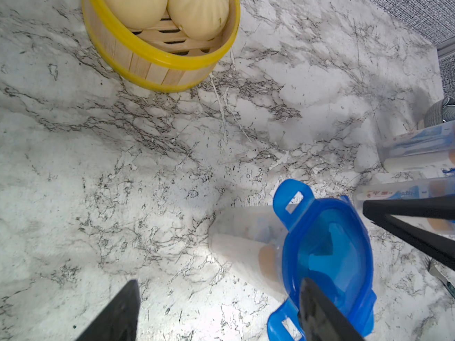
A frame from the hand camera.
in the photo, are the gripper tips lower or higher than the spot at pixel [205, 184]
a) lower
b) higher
a) lower
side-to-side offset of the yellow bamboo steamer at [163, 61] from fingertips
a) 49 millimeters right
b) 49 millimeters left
b) 49 millimeters left
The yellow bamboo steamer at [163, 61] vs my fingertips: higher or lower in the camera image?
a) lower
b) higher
b) higher
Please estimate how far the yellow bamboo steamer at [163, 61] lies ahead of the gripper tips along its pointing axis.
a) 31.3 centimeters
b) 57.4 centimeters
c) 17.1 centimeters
c) 17.1 centimeters
